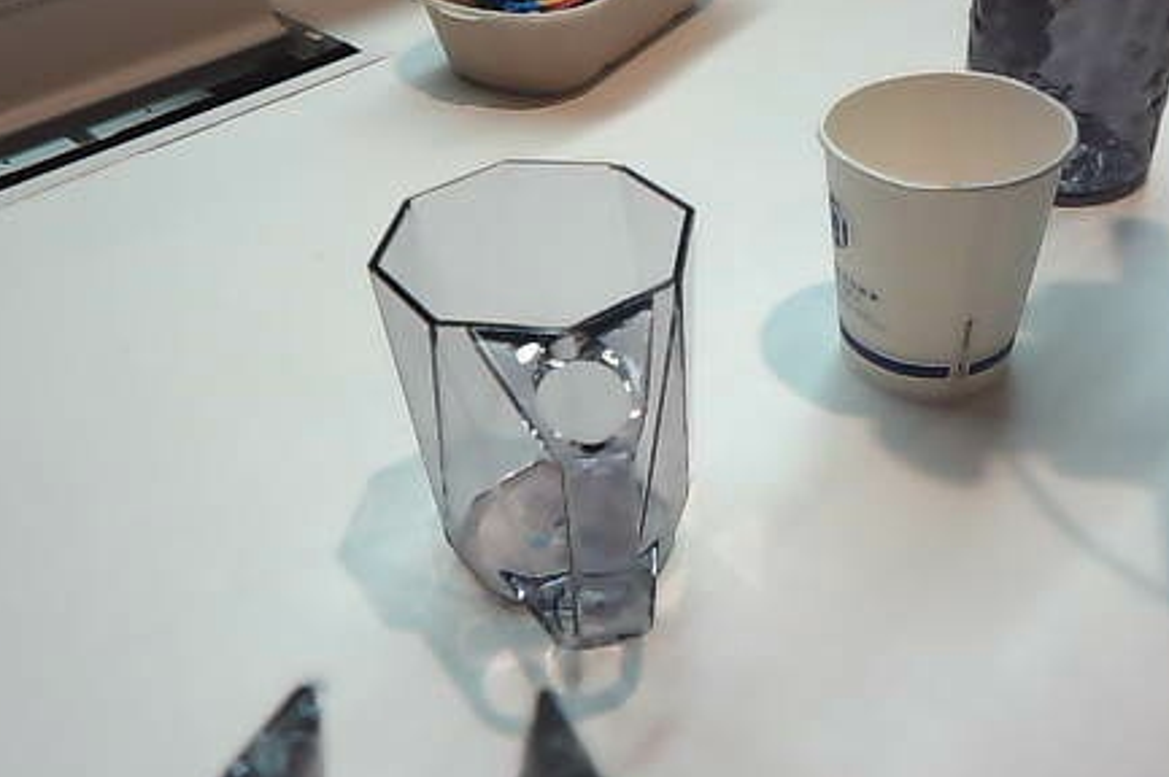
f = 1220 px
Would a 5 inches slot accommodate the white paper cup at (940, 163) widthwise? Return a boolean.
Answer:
True
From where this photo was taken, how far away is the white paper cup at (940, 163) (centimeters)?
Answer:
The depth is 39.9 centimeters.
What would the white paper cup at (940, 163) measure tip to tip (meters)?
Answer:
Probably 0.101 meters.
